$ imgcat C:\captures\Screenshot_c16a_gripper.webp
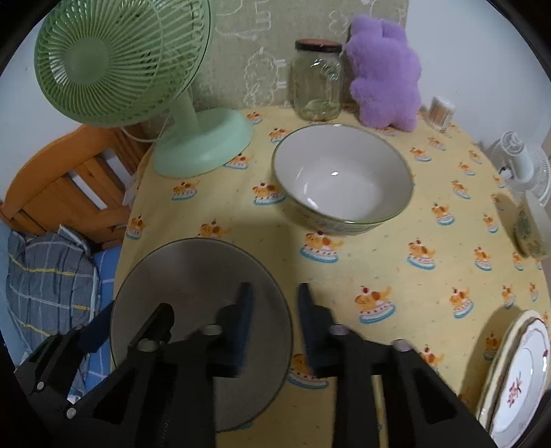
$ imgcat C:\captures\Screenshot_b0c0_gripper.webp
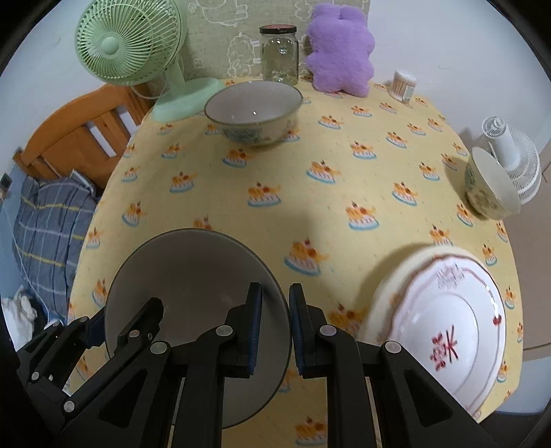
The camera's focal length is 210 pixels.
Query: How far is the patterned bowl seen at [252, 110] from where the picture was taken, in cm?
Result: 27 cm
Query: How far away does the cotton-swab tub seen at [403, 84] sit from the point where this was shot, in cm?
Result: 31 cm
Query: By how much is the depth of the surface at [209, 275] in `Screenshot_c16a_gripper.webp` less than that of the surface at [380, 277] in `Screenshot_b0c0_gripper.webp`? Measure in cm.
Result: 5 cm
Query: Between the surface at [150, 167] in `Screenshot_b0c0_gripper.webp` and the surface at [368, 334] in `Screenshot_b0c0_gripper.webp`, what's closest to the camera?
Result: The surface at [368, 334] in `Screenshot_b0c0_gripper.webp`
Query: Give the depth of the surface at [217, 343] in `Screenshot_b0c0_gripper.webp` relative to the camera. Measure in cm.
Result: 7 cm
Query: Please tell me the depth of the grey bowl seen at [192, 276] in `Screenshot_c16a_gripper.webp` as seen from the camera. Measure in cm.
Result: 14 cm
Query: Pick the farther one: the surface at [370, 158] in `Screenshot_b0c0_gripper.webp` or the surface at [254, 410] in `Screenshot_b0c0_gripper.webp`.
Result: The surface at [370, 158] in `Screenshot_b0c0_gripper.webp`
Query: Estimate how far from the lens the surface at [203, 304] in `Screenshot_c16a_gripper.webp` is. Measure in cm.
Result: 15 cm
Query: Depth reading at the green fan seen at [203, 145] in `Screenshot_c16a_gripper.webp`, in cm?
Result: 27 cm
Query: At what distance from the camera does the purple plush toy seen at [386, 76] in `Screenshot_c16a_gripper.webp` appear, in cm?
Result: 22 cm
